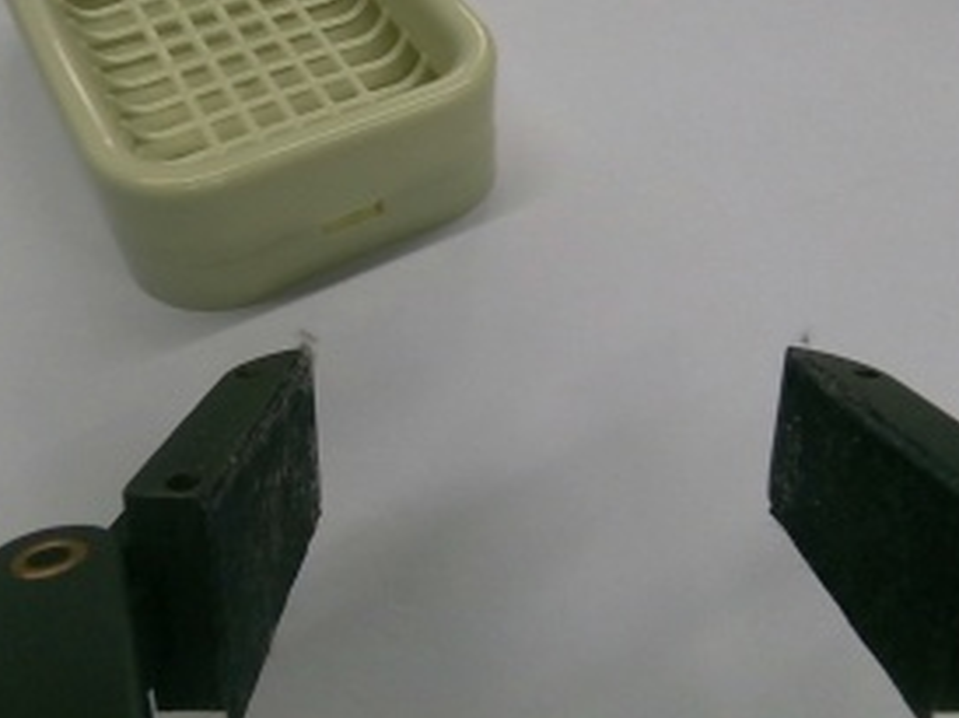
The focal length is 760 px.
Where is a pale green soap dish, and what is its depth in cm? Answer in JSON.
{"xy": [267, 64], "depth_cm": 17.5}
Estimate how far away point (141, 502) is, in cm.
6.7
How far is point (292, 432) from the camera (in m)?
0.090
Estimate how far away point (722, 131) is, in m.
0.194
